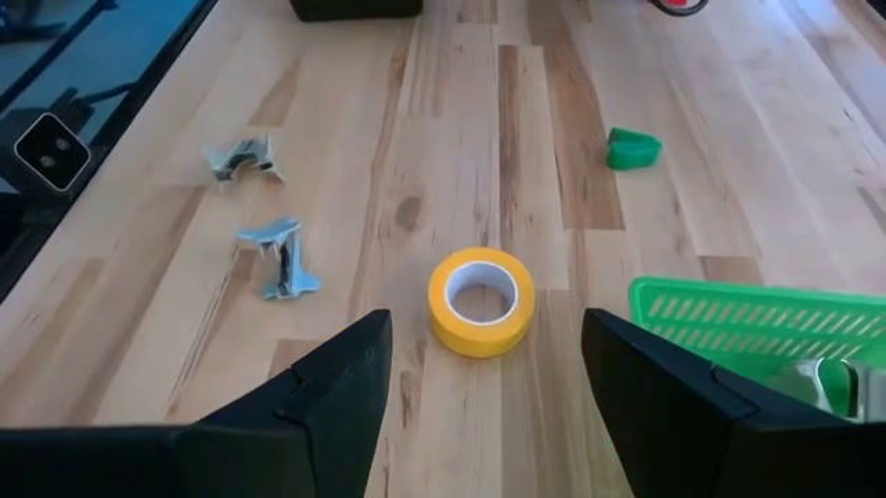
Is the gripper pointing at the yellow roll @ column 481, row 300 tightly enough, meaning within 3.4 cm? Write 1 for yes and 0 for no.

0

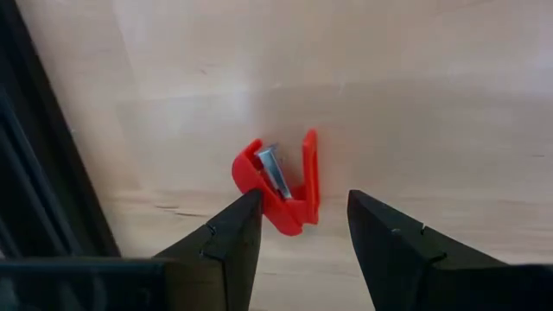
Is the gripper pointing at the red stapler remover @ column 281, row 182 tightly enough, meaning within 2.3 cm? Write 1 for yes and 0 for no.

1

